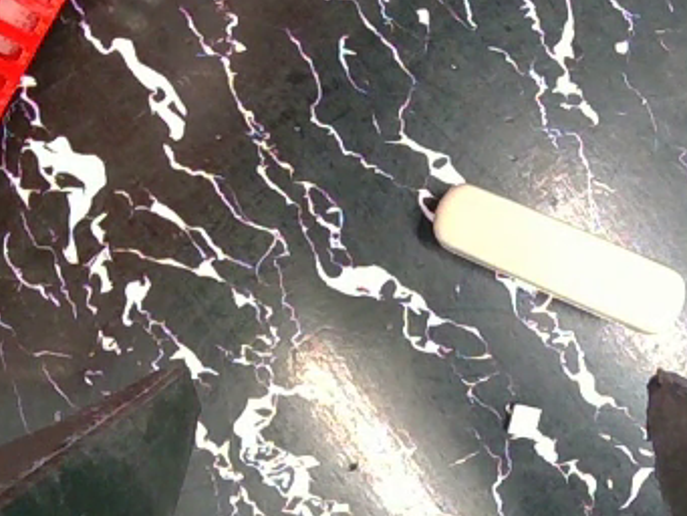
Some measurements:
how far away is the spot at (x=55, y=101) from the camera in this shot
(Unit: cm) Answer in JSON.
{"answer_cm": 37}

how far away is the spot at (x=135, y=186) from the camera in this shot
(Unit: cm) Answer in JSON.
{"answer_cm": 37}

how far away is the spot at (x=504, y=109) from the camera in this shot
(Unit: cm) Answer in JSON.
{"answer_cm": 35}

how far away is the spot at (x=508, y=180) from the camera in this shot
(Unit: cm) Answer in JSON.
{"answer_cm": 35}

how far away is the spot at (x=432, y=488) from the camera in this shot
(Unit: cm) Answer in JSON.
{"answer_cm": 36}

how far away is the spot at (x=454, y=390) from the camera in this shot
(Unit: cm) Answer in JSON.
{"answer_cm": 36}

